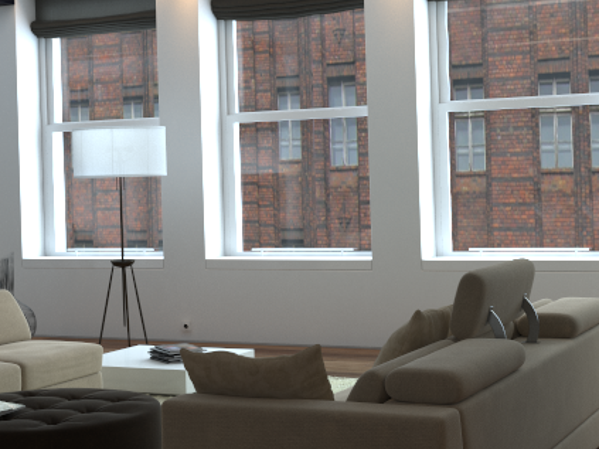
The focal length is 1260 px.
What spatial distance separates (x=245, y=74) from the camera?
10.3 metres

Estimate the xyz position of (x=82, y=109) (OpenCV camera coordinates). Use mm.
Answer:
(-1916, -1015, 11031)

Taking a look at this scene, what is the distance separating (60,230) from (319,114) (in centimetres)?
272

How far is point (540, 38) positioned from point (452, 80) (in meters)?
0.74

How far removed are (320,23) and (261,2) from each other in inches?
20.2

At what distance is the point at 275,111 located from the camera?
33.5 ft

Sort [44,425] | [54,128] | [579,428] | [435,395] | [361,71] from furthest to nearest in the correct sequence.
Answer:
[54,128]
[361,71]
[579,428]
[44,425]
[435,395]

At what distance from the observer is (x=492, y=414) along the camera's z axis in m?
4.30

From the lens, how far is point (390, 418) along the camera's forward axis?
12.8 feet

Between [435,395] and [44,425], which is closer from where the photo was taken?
[435,395]

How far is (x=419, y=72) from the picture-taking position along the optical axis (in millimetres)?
9389

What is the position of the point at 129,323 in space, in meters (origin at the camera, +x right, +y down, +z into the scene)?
(-1.42, 0.82, 10.49)

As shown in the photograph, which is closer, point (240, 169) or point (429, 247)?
point (429, 247)

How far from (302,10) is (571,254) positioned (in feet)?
9.32

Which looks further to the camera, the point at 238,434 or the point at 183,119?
the point at 183,119

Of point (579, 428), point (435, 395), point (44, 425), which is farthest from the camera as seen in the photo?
point (579, 428)

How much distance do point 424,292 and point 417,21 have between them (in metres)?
2.02

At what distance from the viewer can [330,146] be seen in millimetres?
10001

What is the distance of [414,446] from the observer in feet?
12.7

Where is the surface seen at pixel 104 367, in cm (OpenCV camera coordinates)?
(-121, 88, 780)

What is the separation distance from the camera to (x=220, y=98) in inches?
409

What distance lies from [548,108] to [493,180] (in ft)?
2.22

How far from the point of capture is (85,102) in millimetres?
11015
